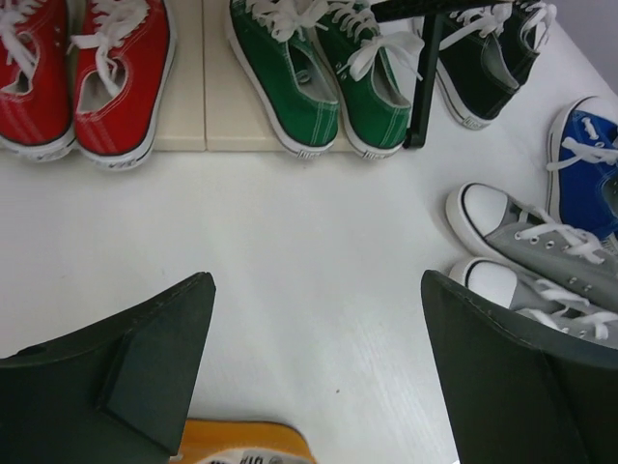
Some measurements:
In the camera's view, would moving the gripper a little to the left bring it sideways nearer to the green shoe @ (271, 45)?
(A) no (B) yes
(B)
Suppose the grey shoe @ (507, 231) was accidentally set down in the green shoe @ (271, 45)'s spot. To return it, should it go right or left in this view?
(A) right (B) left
(A)
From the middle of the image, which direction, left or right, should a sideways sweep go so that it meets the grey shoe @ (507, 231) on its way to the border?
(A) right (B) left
(A)
